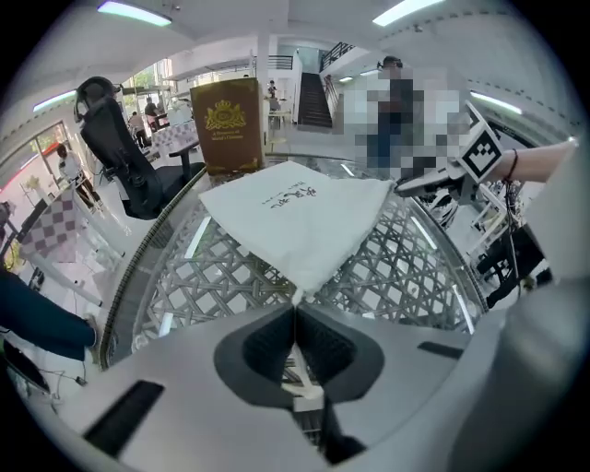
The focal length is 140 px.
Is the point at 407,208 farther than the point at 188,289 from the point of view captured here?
Yes

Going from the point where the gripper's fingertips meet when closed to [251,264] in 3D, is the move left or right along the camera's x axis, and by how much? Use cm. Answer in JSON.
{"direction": "left", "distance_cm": 6.4}

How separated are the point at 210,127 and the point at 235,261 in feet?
1.061

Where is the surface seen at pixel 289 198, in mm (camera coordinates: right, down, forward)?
(-5, -58, 218)

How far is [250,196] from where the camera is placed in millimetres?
216

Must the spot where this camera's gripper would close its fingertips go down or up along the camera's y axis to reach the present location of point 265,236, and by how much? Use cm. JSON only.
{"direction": "up", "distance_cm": 5.1}

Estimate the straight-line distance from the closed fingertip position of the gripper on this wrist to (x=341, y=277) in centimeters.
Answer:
8.5

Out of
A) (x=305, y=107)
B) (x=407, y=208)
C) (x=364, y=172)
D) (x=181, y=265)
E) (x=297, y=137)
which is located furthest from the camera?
(x=305, y=107)

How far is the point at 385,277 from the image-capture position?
0.176 metres

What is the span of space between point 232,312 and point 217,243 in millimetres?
109

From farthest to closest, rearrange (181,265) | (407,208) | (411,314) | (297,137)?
(297,137) > (407,208) > (181,265) > (411,314)

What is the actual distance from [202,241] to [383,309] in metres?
0.280

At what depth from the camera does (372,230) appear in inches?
9.47

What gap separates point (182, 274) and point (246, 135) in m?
0.325

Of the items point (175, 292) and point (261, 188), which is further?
point (261, 188)

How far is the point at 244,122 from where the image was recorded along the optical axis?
0.262m

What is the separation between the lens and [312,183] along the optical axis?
0.833 feet

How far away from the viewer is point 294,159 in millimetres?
435

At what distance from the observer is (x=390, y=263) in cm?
19.3

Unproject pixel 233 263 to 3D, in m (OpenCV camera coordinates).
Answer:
(-0.082, 0.039, 0.181)

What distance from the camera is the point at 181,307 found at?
131 millimetres

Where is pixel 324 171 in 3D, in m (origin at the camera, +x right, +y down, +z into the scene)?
(0.095, -0.189, 0.389)

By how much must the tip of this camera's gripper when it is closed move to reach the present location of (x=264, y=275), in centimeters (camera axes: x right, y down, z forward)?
(-4.5, -0.2, 6.2)

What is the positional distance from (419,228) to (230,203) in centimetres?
40.2

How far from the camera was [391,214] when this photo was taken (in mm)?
280

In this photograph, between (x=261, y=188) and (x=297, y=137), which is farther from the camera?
(x=297, y=137)

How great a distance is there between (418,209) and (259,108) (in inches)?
18.78
